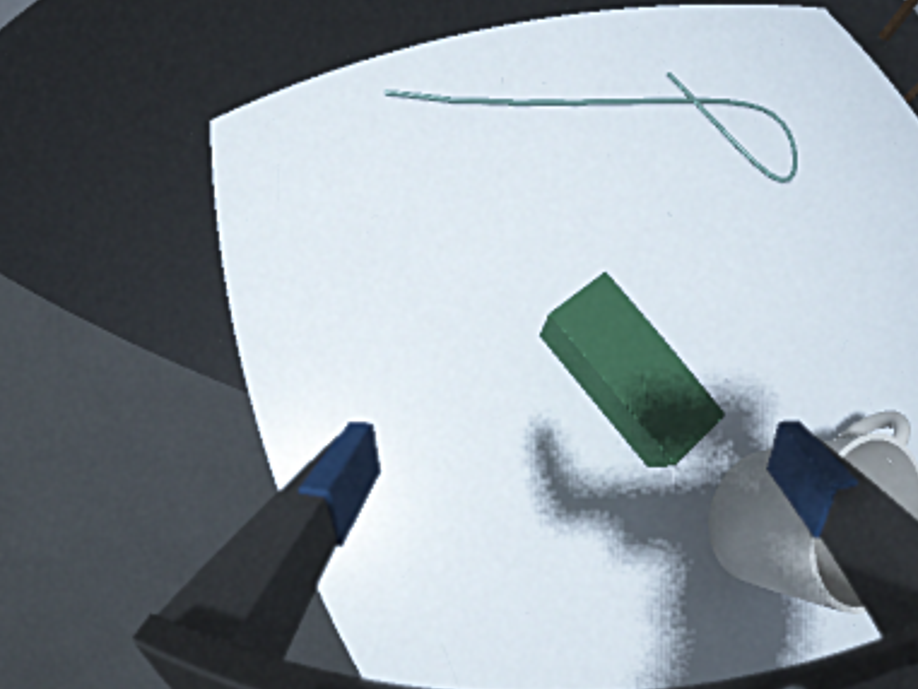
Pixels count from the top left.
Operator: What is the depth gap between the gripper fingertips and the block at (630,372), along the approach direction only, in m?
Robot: Roughly 0.11 metres ahead of the tips.
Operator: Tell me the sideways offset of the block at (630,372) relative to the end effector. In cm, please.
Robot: Close to 3 centimetres to the right.
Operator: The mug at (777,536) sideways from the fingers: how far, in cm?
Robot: For the mug at (777,536): 10 centimetres to the right.
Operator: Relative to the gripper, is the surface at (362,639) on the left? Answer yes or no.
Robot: yes
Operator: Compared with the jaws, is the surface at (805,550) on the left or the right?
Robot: Right.
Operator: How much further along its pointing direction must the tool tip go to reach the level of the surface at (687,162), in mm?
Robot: 246 millimetres or so.
